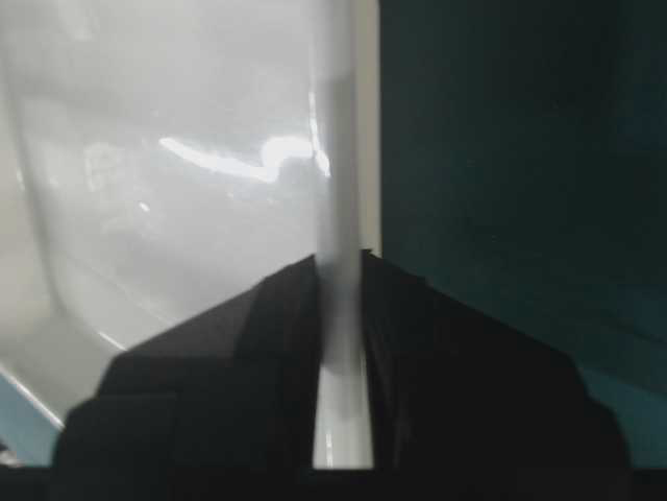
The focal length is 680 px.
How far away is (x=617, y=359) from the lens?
14.6cm

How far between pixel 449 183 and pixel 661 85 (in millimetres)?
52

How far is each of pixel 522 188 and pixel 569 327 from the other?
0.033 m

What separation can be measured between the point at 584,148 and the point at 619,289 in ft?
0.100

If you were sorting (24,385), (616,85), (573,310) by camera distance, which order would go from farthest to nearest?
(24,385)
(573,310)
(616,85)

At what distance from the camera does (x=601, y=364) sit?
0.491 feet

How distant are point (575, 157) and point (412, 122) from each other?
0.041 m

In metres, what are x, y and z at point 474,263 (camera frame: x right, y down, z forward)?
(0.035, 0.001, 0.164)

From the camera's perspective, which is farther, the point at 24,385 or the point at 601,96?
the point at 24,385

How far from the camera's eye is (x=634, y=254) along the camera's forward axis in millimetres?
135

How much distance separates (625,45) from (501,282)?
2.34 inches

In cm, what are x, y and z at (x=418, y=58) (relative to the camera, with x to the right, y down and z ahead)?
(2.0, -4.6, 15.5)

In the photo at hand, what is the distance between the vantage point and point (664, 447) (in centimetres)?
14.6

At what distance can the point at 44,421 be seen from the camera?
0.482 meters

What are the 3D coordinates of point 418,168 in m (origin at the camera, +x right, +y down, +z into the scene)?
(0.022, -0.022, 0.166)

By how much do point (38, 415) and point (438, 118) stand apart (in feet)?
1.417

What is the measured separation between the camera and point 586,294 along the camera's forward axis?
146mm

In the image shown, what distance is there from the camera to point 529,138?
14.2 cm

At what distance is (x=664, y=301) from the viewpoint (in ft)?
0.441

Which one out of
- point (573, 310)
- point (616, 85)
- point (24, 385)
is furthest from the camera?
point (24, 385)

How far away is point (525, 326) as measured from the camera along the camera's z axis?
0.525 feet

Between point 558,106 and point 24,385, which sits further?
point 24,385
